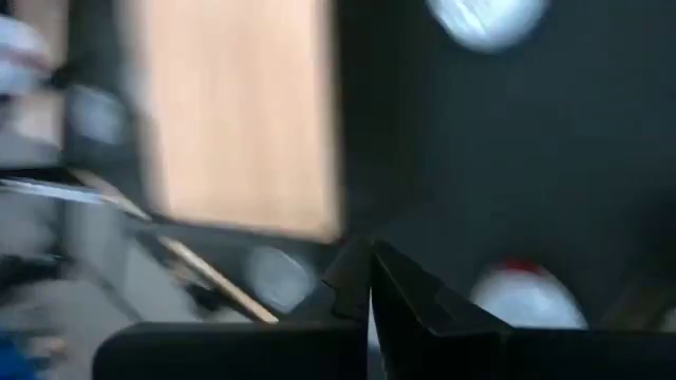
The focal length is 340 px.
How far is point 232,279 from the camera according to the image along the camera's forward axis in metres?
0.525

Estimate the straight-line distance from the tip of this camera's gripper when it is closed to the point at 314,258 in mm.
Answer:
343

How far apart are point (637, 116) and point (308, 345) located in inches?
13.41

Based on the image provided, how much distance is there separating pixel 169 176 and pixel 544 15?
35.9 cm

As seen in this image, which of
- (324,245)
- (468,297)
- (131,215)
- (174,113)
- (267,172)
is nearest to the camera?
(267,172)

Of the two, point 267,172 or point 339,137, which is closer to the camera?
point 267,172

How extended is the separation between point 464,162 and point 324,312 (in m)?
0.304

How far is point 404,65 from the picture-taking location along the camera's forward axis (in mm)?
344

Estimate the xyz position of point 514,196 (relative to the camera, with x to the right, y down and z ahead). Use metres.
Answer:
(0.164, 0.005, 0.318)

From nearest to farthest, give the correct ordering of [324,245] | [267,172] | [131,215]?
[267,172] → [324,245] → [131,215]

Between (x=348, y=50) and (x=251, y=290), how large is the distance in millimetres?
361

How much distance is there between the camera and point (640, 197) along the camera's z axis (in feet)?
0.901

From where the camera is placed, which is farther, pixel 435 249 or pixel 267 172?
pixel 435 249

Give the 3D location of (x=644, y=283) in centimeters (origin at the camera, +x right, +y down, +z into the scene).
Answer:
(25.6, 7.7, 28.4)

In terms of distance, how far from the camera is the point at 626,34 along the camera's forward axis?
260mm

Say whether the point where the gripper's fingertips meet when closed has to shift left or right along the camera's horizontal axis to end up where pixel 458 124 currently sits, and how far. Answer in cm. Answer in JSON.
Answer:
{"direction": "right", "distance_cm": 10.5}

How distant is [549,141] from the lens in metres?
0.297

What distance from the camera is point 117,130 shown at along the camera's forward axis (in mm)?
590

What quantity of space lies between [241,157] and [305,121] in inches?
2.70

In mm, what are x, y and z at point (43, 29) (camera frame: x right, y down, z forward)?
(-543, -300, 622)

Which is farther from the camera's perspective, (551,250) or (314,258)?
(314,258)

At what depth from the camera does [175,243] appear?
1.893ft

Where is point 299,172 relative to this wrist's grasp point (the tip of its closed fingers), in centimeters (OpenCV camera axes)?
(-4.0, -3.3, 14.1)

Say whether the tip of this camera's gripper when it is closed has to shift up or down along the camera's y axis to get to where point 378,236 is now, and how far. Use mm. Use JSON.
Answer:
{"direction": "down", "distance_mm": 33}

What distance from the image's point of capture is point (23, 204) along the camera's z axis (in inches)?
29.91

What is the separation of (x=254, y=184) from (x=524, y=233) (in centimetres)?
25.1

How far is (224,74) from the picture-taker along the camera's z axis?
0.873ft
